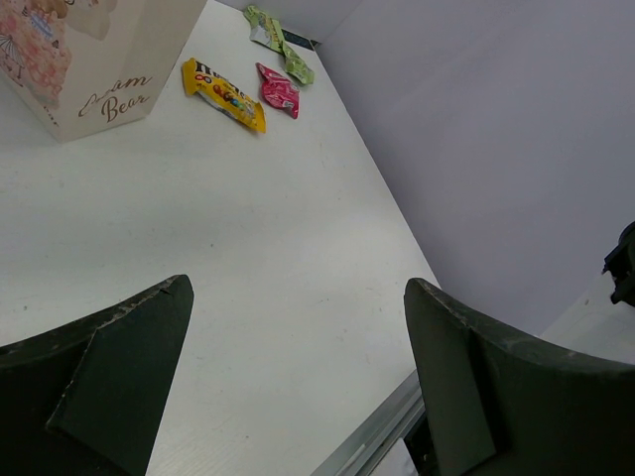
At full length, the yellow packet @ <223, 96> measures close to 13 centimetres.
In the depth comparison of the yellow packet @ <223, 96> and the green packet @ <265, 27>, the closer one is the yellow packet.
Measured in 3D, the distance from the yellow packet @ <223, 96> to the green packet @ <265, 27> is 28 centimetres.
